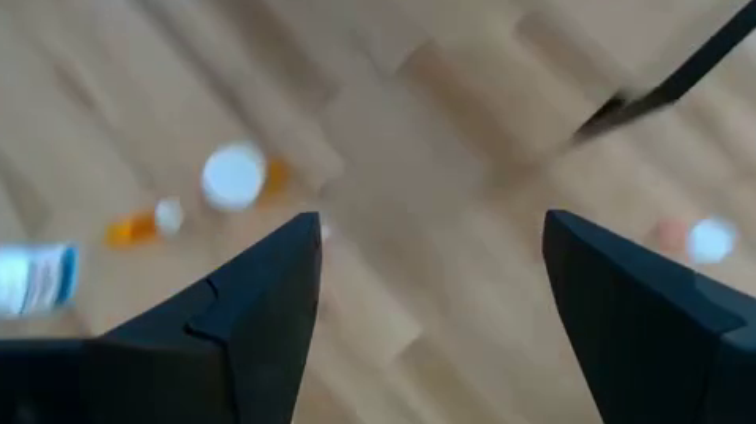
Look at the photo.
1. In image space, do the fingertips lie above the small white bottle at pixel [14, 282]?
Yep
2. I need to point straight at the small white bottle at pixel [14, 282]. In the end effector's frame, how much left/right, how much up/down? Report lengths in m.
Left: 0.300 m and down: 0.178 m
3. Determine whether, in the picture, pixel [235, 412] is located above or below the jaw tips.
Below
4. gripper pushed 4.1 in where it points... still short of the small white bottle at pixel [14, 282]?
Yep
